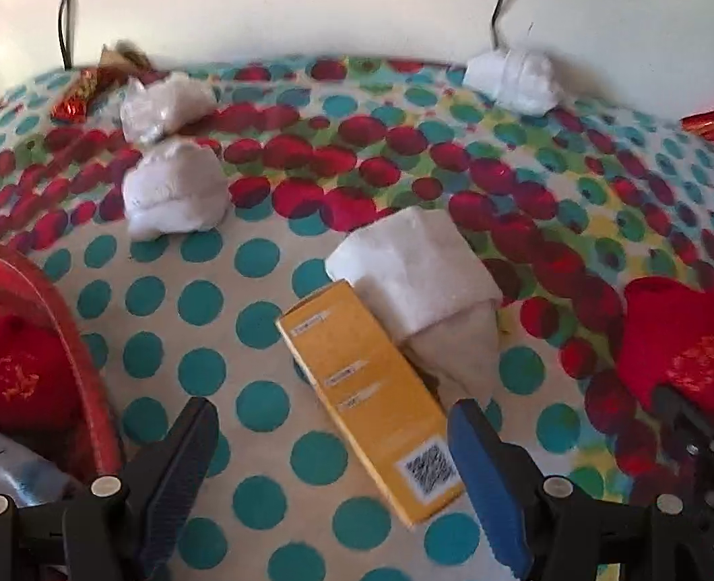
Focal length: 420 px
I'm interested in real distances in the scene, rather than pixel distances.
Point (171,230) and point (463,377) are 15.7 centimetres apart.
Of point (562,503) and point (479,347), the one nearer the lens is point (562,503).
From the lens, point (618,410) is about 17.6 centimetres away.
